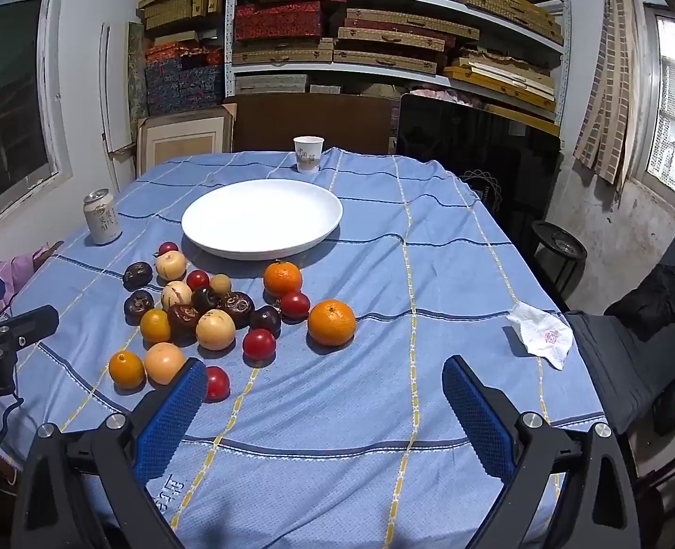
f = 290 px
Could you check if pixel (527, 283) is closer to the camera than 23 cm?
no
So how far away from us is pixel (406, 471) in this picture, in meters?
0.18 m
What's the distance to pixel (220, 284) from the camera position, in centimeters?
32 cm
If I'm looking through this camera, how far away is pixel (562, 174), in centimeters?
130 cm
